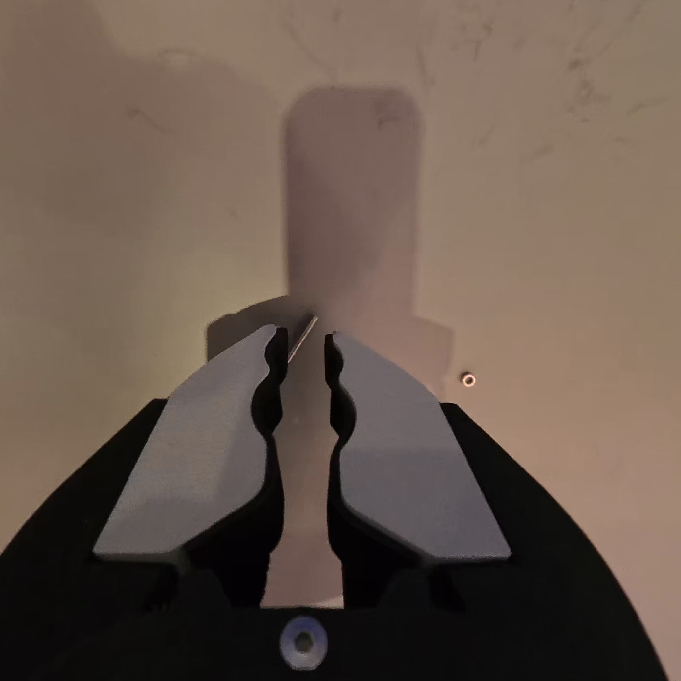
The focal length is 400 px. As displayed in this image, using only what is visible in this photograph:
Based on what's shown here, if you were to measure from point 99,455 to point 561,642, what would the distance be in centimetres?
8.1

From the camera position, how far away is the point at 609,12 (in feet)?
0.498

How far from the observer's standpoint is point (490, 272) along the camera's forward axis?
0.162 meters

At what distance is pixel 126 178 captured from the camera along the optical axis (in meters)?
0.141

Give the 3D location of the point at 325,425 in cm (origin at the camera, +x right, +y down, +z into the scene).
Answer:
(-0.7, 3.6, 16.4)

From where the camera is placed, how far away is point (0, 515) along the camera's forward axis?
154 millimetres

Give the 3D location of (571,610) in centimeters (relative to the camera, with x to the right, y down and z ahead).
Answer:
(3.2, 3.8, 5.7)

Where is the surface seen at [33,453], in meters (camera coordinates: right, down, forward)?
(-0.128, 0.048, 0.152)

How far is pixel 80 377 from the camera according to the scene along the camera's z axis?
14.9 centimetres

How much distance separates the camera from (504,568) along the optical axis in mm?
61

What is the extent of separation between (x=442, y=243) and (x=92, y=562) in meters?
0.145

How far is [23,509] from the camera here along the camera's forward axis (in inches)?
6.09

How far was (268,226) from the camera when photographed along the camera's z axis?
0.149 meters

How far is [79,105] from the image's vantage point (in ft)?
0.444
